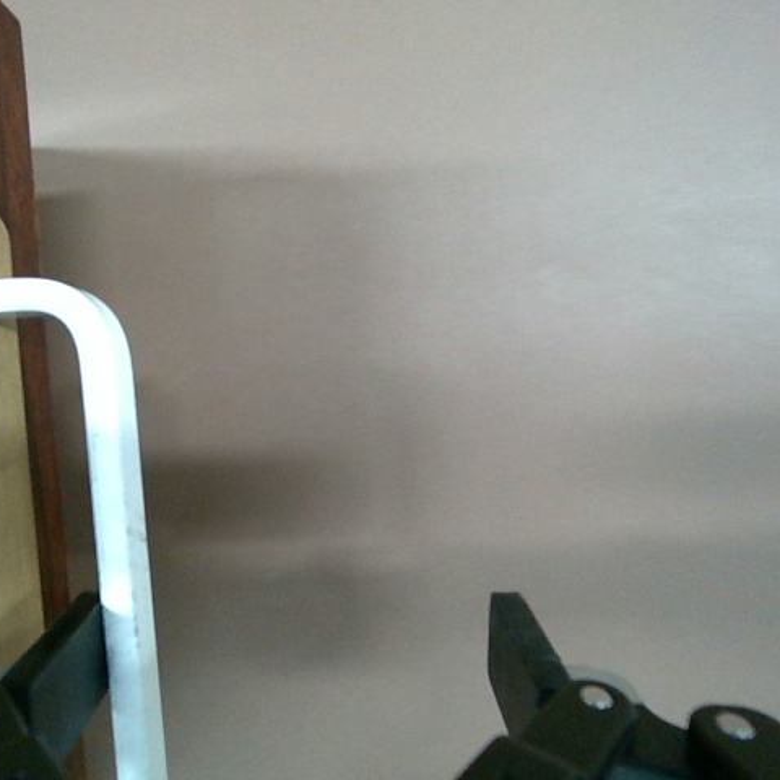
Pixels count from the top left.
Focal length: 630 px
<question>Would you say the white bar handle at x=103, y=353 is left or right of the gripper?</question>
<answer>left</answer>
